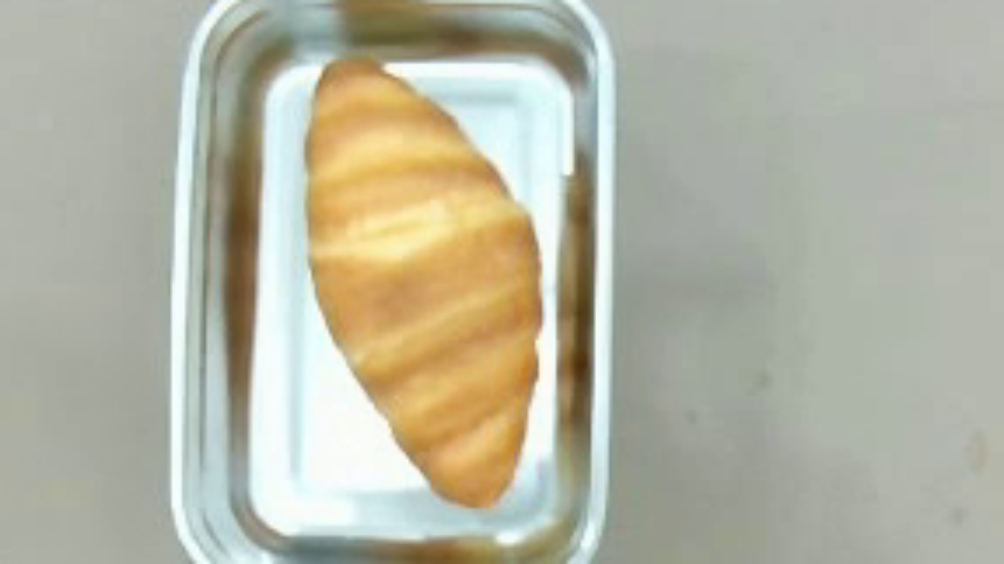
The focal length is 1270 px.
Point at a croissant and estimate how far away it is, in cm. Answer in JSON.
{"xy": [421, 243], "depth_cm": 36.6}
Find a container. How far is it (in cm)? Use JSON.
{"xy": [299, 499], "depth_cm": 41.6}
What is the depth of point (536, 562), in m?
0.403
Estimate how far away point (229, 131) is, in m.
0.377
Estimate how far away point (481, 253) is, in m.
0.372
